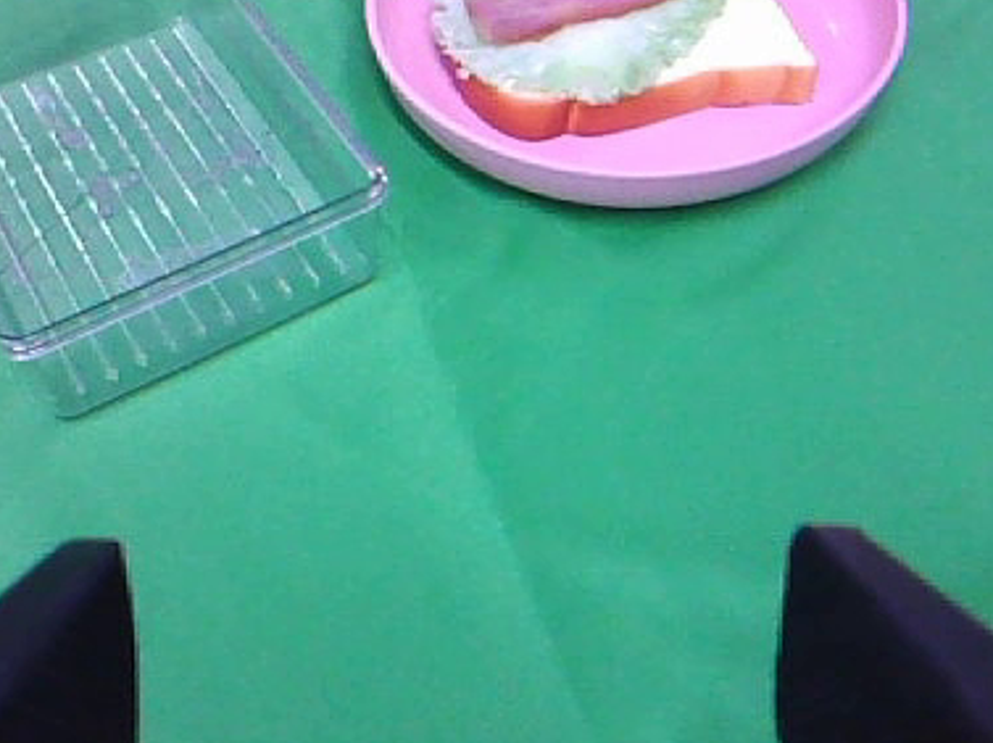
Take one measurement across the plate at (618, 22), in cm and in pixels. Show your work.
Actual size ≈ 20.7 cm
Endpoints: (367, 22), (904, 22)
Apparent size = 904 − 367 = 537 px
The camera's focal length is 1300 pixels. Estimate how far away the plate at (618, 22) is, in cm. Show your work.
Distance = focal length × actual size ÷ apparent size = 1300 × 20.7 ÷ 537 = 50.1 cm
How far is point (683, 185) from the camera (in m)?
0.46
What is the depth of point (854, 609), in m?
0.10
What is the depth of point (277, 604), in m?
0.38
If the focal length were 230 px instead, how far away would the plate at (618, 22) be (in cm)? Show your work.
Distance = focal length × actual size ÷ apparent size = 230 × 20.7 ÷ 537 = 8.9 cm
